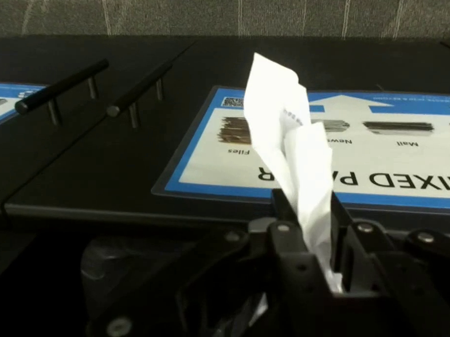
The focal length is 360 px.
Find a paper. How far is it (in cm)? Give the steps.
Location: (305, 174)
Edges: (278, 181), (331, 156)
Size in pixels = √((331 - 278)² + (181 - 156)²) = 59 px
Actual size ≈ 2.4 cm
Depth = focal length × actual size / size in pixels = 360 × 2.4 / 59 = 14.6 cm
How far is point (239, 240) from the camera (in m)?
0.119
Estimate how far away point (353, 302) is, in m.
0.093
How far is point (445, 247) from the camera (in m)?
0.114
